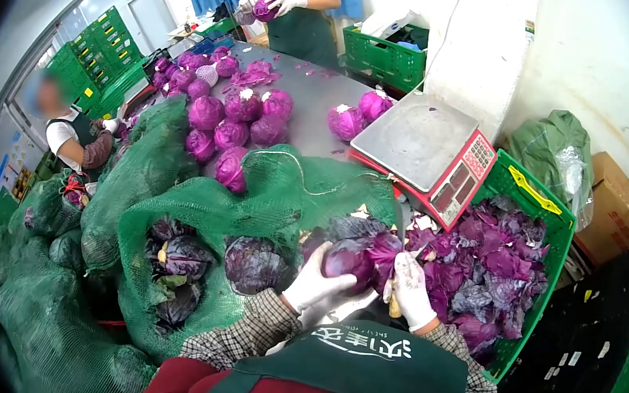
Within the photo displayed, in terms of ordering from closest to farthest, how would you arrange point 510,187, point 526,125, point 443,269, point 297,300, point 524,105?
point 297,300 → point 443,269 → point 510,187 → point 526,125 → point 524,105

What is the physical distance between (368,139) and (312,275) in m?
0.346

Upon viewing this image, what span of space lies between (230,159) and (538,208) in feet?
3.426

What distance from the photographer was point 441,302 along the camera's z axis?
1.585 feet

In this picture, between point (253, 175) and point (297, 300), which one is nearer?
point (297, 300)

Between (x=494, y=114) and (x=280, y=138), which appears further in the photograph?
(x=494, y=114)

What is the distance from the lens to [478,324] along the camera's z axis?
1.468 feet

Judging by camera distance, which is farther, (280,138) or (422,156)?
(280,138)

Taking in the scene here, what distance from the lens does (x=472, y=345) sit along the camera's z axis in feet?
1.455

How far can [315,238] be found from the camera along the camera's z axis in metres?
0.515

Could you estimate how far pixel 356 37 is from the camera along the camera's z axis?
4.145ft

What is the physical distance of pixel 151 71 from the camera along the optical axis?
4.480 ft

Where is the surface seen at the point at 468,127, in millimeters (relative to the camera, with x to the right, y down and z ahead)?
(394, -179, 514)

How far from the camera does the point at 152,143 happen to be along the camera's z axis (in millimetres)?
611

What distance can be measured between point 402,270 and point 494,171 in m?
0.691

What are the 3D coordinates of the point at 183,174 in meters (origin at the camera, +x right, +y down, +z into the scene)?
(-0.400, -0.067, 0.661)

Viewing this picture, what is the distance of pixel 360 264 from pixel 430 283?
0.229 metres

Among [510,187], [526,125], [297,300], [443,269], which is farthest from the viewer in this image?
[526,125]

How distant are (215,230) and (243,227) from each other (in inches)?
3.91

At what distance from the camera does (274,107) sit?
0.725 m

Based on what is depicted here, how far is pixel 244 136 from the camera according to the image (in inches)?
28.96

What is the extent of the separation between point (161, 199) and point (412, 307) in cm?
46.8

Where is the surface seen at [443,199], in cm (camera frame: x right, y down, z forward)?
(28.7, 0.6, 48.4)
